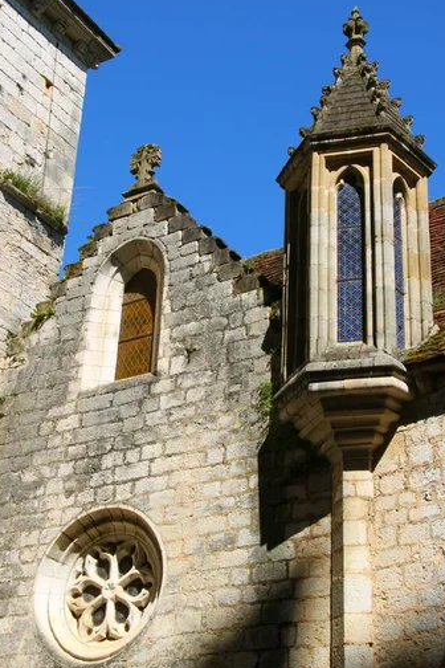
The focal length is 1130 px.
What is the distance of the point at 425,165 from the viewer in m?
10.6

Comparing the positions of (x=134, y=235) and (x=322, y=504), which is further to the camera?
(x=134, y=235)

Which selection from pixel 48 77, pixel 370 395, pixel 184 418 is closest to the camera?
pixel 370 395

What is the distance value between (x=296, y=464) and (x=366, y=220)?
2217 millimetres

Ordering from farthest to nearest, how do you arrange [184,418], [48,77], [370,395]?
[48,77], [184,418], [370,395]

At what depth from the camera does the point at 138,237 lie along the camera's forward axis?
40.1ft

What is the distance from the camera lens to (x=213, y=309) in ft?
36.5

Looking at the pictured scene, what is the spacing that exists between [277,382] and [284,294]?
0.84 m

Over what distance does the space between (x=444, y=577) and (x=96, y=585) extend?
3743 mm

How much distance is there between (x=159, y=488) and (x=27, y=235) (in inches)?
168

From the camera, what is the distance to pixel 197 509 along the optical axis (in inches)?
395

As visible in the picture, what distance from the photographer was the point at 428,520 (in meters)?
8.56

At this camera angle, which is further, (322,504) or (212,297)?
(212,297)

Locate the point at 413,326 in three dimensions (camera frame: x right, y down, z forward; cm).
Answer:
(163, -6, 957)

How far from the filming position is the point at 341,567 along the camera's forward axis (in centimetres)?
871

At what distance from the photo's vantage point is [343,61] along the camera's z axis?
1104 centimetres

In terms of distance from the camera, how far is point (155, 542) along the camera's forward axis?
10.2 metres

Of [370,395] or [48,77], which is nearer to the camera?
[370,395]

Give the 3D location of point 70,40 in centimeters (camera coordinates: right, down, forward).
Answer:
(-215, -415, 1598)

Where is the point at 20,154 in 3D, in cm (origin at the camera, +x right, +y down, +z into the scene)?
(-256, -227, 1430)

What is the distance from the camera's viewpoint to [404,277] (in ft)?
32.5

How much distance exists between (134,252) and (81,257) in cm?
73

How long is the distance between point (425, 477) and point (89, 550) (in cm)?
369
